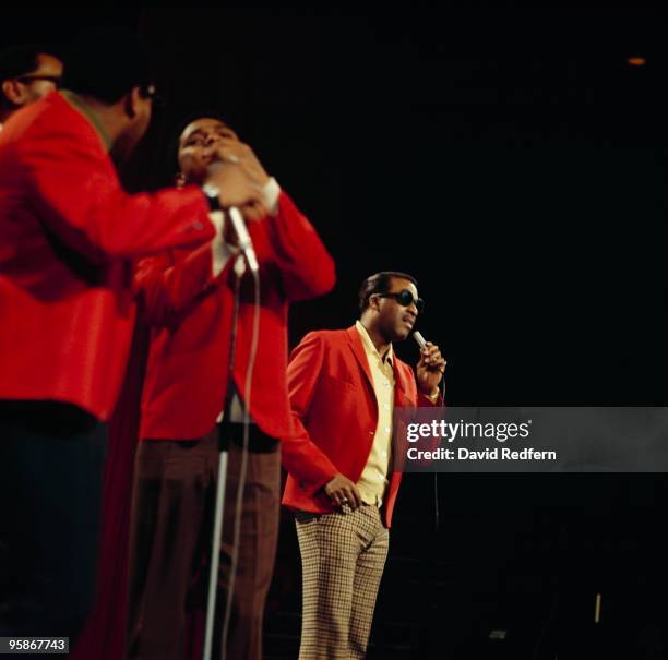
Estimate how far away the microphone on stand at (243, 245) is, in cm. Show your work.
Edges: (233, 207), (254, 275)
Physical size ≈ 15.0 cm
Size in pixels = sqrt((254 - 233)^2 + (275 - 207)^2) = 71 px
Focal length ≈ 2500 px
Depth = focal length * physical size / size in pixels = 2500 * 15.0 / 71 = 528.2 cm
